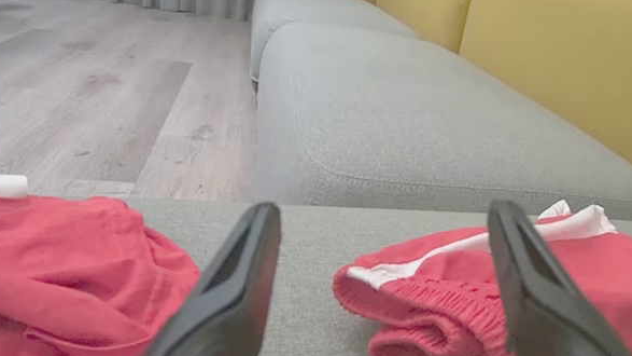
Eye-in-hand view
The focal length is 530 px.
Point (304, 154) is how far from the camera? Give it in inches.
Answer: 26.5 inches
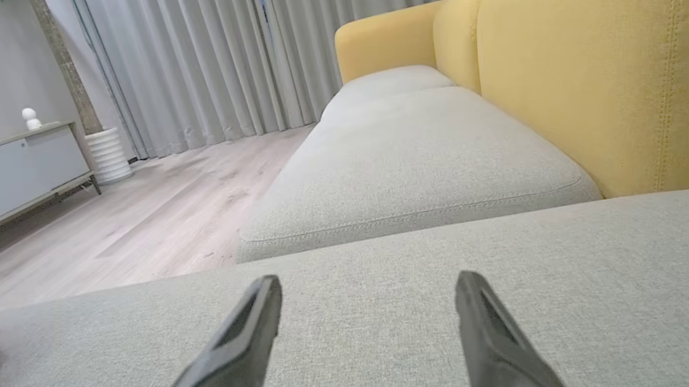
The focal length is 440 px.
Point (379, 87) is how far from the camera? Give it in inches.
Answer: 74.7 inches
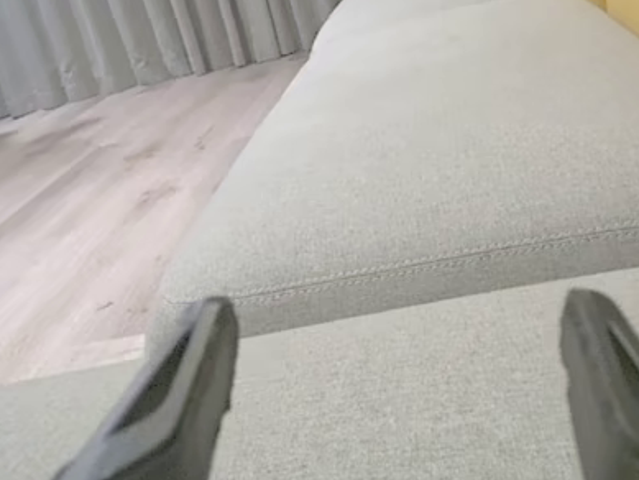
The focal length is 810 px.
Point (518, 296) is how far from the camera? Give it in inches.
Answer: 18.0 inches
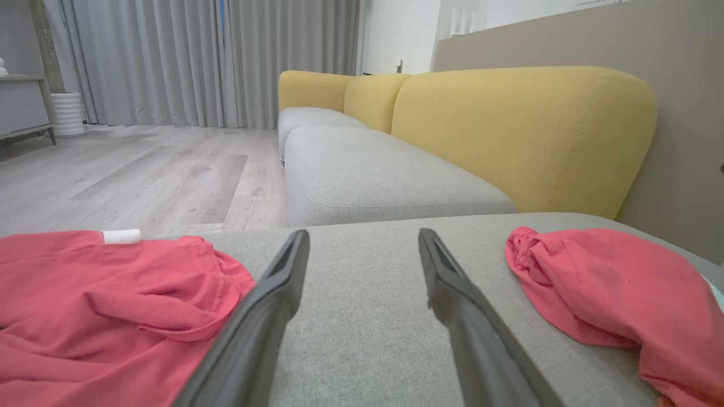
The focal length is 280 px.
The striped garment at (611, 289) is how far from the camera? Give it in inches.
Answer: 8.8 inches
